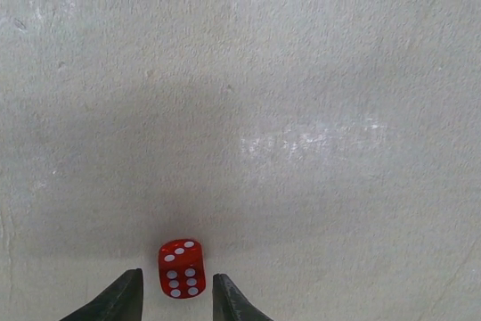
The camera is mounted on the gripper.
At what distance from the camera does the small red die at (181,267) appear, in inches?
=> 6.0 in
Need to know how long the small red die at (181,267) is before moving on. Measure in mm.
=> 25 mm
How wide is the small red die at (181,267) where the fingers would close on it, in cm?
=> 1.8 cm
